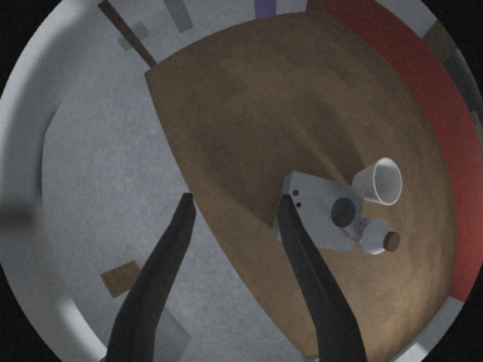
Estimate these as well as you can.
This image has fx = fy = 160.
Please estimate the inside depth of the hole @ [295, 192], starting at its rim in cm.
1.0
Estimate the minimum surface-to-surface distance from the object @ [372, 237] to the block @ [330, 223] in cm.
1.4
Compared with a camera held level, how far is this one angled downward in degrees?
81
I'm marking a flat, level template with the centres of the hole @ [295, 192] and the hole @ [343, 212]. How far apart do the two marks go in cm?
8.6
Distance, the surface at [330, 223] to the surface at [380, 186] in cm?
16.9
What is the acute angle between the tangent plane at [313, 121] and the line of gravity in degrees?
90
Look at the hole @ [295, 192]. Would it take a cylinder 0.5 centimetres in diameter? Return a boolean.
True
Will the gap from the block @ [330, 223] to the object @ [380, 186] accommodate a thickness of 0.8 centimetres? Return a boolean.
True
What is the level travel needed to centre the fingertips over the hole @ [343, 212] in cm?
14.9
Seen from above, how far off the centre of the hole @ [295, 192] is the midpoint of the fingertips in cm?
6.9
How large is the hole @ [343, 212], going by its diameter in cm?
4.7
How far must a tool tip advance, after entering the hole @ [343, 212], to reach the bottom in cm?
3.5
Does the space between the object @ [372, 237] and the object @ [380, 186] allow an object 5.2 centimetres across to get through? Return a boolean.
False
